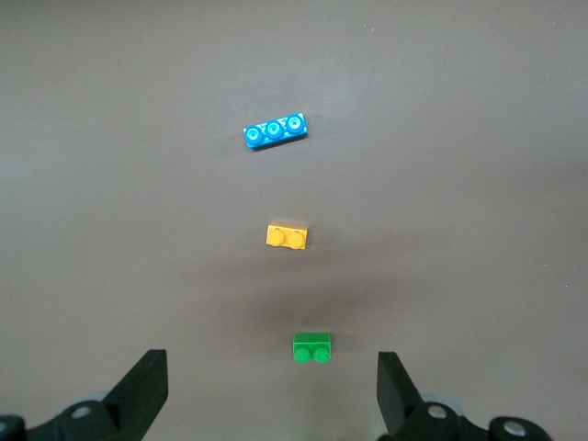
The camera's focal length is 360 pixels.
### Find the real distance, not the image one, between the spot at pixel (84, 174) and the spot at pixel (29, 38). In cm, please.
I get 22.3cm.

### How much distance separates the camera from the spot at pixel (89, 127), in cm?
Depth: 58.2cm.

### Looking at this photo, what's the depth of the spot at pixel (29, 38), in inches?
Somewhere near 22.1in.

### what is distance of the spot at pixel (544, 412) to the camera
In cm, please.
The depth is 64.4cm.

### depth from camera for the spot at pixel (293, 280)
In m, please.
0.616m or so.

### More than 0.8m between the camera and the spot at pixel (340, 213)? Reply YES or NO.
NO

